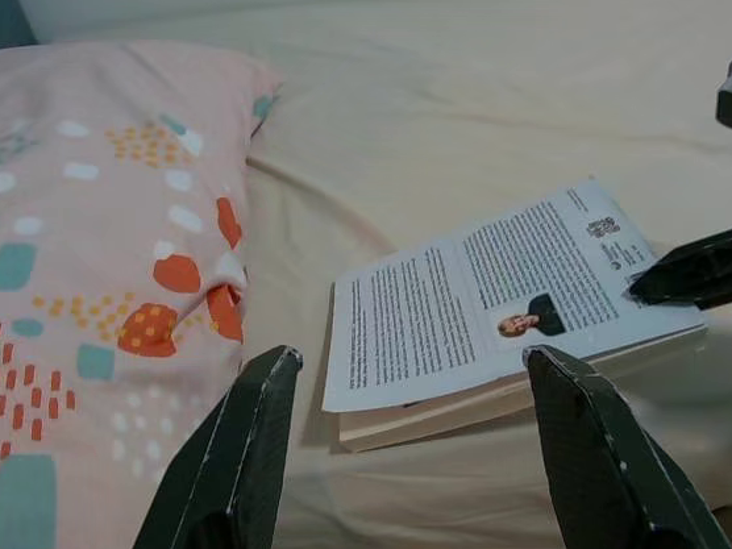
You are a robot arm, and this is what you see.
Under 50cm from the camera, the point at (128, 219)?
yes
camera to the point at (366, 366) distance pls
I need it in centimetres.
about 33.7cm
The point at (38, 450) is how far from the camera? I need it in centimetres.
about 21.5cm
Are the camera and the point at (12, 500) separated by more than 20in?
no
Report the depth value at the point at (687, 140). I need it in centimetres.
about 52.6cm
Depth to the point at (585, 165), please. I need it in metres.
about 0.505m
